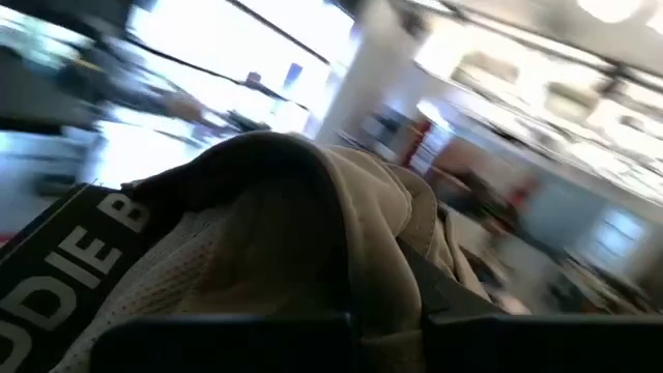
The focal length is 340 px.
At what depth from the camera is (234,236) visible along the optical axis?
10.2 centimetres

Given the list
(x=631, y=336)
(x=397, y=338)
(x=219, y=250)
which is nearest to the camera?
(x=631, y=336)

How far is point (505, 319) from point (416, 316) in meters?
0.028

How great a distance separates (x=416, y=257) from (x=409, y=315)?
0.022 metres

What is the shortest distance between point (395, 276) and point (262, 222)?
4.9 cm

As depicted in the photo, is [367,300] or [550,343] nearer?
[550,343]

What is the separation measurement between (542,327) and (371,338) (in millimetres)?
39

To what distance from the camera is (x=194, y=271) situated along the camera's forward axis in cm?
9.7

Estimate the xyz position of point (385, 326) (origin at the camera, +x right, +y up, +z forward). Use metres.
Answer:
(0.010, -0.028, 0.068)

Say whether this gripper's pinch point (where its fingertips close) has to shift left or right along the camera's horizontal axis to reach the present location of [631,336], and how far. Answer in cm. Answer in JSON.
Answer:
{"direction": "right", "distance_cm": 2.0}

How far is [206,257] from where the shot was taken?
99 millimetres

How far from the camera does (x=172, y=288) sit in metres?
0.095

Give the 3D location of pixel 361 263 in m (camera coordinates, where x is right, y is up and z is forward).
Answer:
(0.005, -0.016, 0.072)

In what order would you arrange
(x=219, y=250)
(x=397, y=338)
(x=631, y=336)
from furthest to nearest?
1. (x=219, y=250)
2. (x=397, y=338)
3. (x=631, y=336)

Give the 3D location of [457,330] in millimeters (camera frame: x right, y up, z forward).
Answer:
(17, -20, 46)

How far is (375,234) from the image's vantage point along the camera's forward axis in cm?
7.8

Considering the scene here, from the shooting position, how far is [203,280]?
96 mm

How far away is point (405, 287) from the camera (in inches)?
2.68

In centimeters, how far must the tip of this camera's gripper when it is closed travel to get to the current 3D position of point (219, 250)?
4.6

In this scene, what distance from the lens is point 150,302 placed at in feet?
0.307

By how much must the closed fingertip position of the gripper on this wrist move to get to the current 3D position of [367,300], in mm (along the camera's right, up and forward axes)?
(-4, -5, -39)

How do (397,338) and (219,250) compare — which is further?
(219,250)

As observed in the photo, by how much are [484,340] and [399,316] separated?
3.0 centimetres

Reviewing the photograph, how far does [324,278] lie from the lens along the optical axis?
0.073 metres
